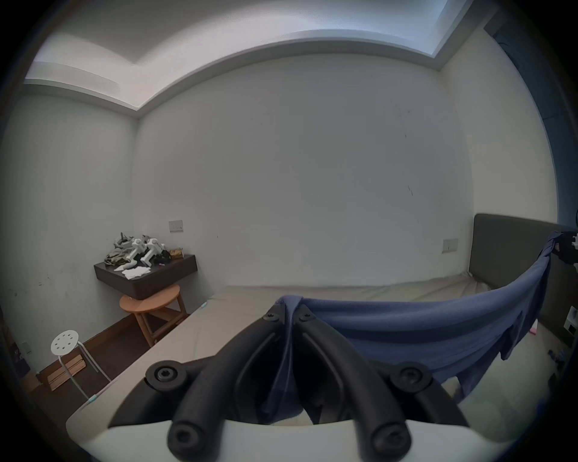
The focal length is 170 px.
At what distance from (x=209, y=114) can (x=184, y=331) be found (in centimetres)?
151.2

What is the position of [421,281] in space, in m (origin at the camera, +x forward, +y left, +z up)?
(0.956, -0.952, -0.356)

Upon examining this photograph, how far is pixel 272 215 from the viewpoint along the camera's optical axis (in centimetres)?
109.5

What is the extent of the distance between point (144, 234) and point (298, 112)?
5.877 feet

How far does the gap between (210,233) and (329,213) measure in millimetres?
861

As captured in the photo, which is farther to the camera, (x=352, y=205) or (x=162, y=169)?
(x=162, y=169)

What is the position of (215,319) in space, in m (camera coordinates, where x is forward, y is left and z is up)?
(0.786, 0.395, -0.475)

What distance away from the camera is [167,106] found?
1.13 metres

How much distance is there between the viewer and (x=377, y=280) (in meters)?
1.03

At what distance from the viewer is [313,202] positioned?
1.04 meters

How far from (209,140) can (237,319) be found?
1.24m

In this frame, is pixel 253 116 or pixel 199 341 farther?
pixel 253 116

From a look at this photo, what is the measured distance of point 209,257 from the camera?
1.23 m

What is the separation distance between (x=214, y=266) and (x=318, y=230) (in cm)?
83.2

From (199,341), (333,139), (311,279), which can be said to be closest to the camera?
(199,341)

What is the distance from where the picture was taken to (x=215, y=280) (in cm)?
124.9

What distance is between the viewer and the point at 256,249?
3.765 feet

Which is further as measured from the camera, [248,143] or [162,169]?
[162,169]

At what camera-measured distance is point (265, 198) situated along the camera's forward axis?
1.09m

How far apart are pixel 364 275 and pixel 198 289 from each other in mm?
1326

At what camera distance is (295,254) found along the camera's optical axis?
43.54 inches

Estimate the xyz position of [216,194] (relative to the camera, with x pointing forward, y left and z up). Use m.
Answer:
(1.145, 0.524, 0.266)

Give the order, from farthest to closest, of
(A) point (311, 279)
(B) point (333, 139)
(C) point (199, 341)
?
(A) point (311, 279), (B) point (333, 139), (C) point (199, 341)
